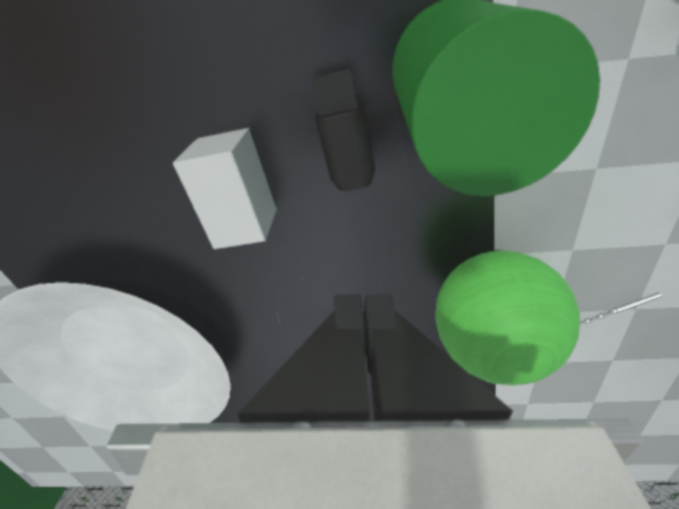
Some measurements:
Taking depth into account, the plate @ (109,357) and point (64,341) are 30 millimeters apart.
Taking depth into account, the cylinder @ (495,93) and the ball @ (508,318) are 101 millimeters apart.
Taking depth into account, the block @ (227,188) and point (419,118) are 92 millimeters apart.
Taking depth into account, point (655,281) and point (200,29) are 270 millimeters apart.
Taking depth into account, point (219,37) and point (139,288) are 156 millimeters apart.
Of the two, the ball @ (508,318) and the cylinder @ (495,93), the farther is the ball.
